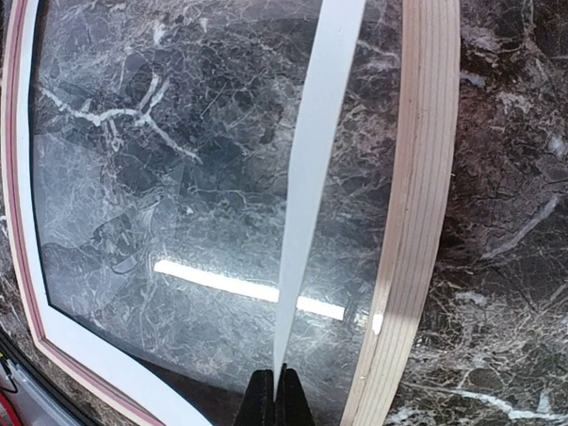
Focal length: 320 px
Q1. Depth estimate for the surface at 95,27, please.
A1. about 6.5 in

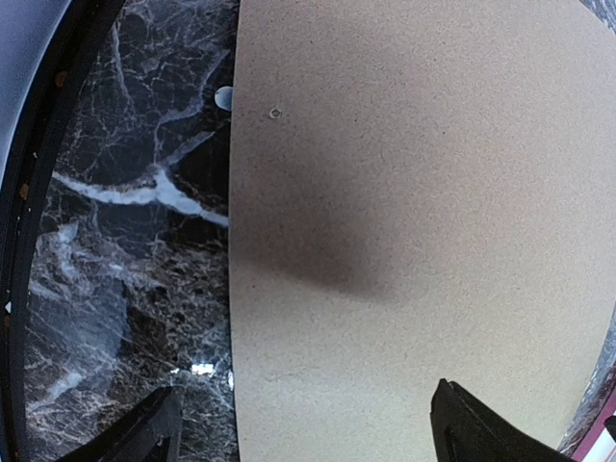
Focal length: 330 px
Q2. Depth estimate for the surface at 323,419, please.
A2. about 4.9 in

